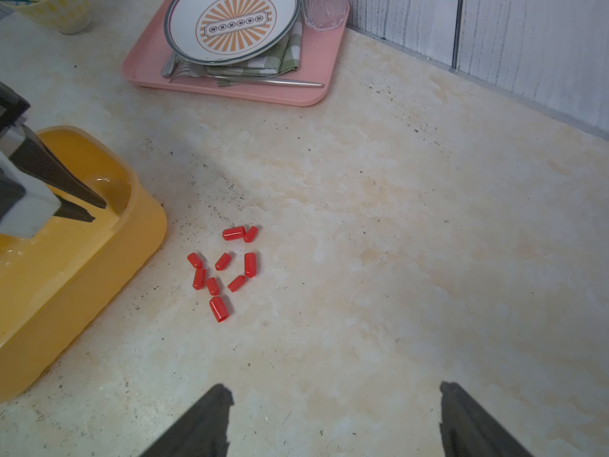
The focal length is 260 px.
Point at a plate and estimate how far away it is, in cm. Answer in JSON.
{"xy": [216, 32], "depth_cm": 37.2}
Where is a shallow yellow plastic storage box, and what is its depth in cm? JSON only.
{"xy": [51, 305], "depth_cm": 20.7}
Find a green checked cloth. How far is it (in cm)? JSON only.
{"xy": [279, 61], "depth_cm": 35.1}
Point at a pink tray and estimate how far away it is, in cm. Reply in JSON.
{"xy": [150, 53], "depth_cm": 38.6}
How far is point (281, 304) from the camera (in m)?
0.26
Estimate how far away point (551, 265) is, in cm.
26.2
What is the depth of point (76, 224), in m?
0.29
